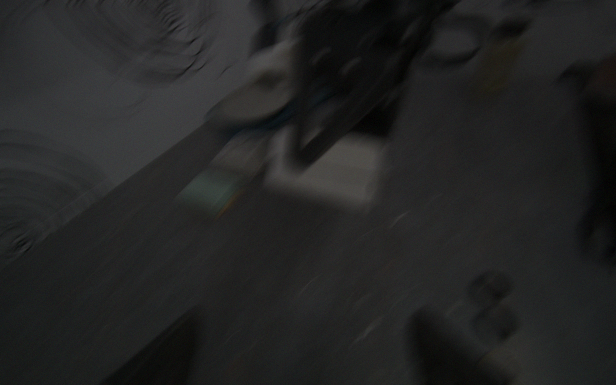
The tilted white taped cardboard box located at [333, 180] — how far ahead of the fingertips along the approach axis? roughly 6.5 cm
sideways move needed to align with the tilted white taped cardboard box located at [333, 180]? 1.8 cm right
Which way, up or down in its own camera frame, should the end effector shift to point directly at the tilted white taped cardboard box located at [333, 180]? up
